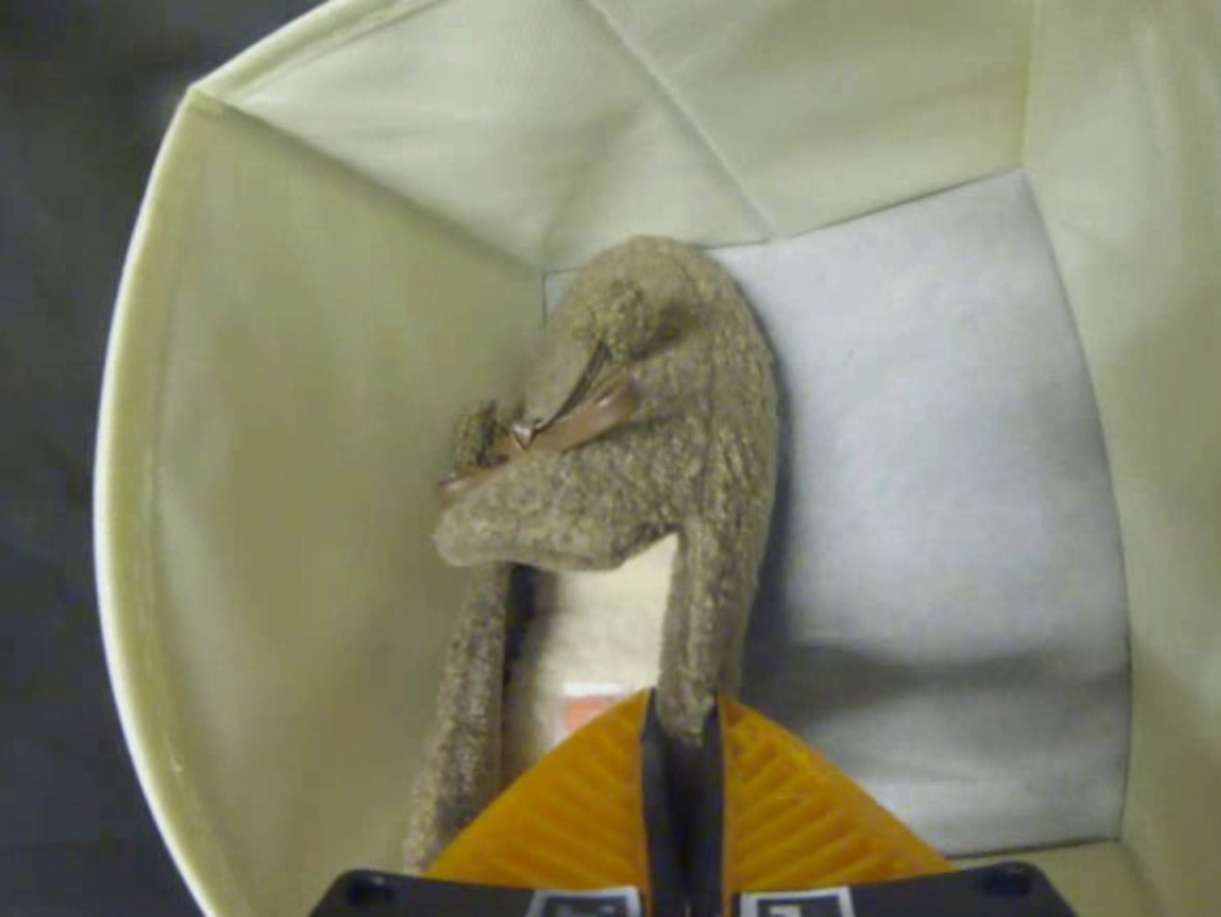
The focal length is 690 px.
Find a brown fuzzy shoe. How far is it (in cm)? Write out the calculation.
Pixel: (622, 461)
Endpoints: (438, 544), (756, 575)
Apparent size = √((756 - 438)² + (575 - 544)²) = 320 px
Physical size ≈ 7.1 cm
Distance = focal length · physical size / apparent size = 690 · 7.1 / 320 = 15.3 cm
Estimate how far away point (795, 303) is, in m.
0.211
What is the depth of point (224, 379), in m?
0.118
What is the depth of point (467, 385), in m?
0.195
